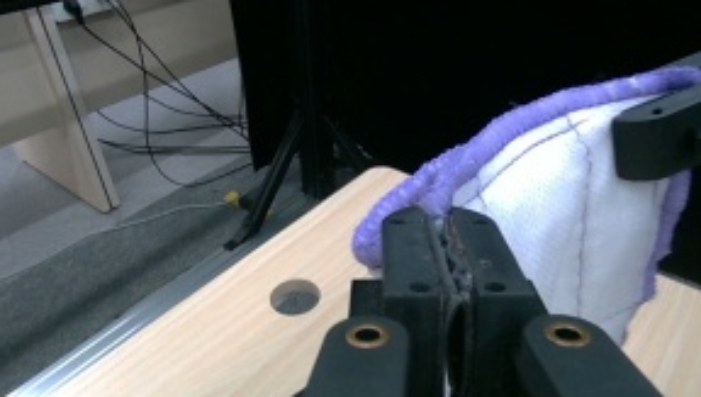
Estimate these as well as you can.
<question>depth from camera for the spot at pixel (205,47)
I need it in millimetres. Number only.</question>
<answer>1724</answer>
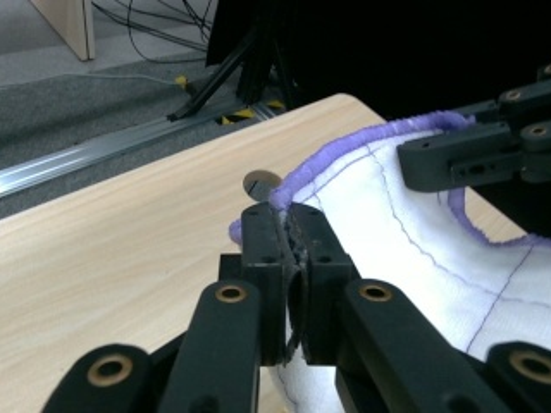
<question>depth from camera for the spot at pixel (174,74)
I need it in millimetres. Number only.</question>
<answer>1508</answer>
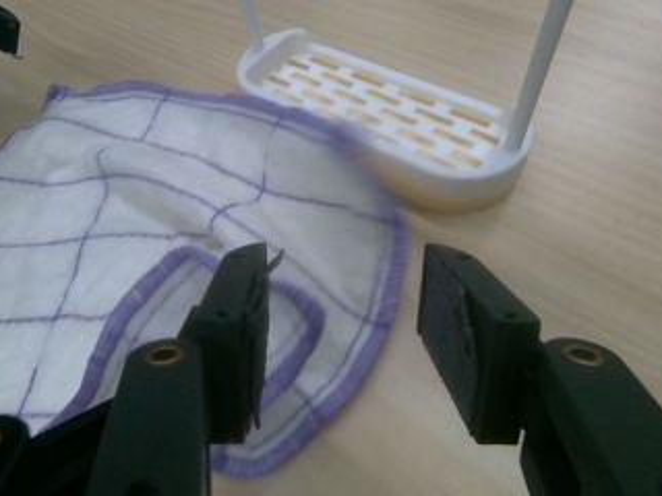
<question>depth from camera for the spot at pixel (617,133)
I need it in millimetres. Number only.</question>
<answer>240</answer>
